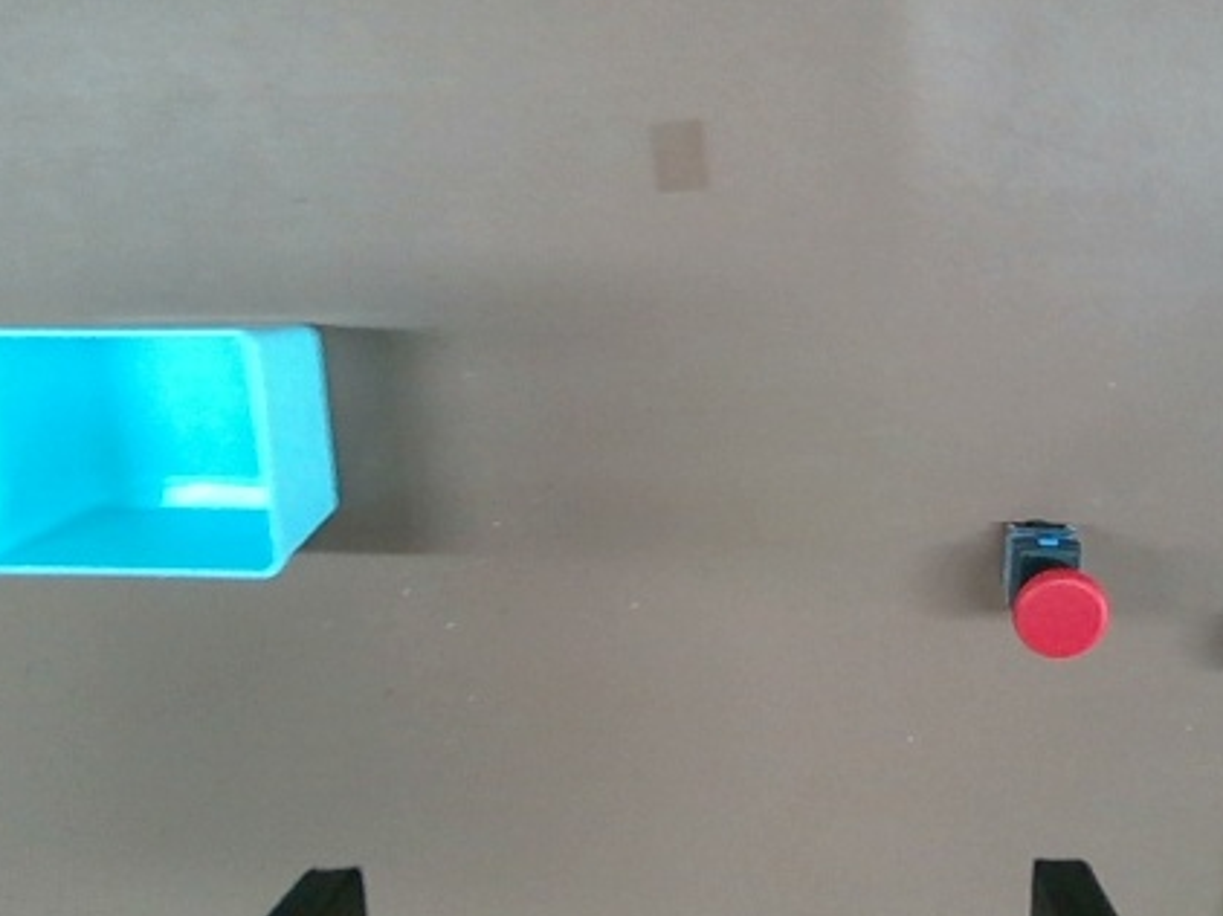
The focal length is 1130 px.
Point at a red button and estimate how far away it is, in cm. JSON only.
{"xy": [1062, 610], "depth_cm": 45.6}
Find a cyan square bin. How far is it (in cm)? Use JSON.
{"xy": [152, 453], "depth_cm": 55.2}
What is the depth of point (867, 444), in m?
0.523
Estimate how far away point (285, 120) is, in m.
0.504
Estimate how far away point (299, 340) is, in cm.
50.7
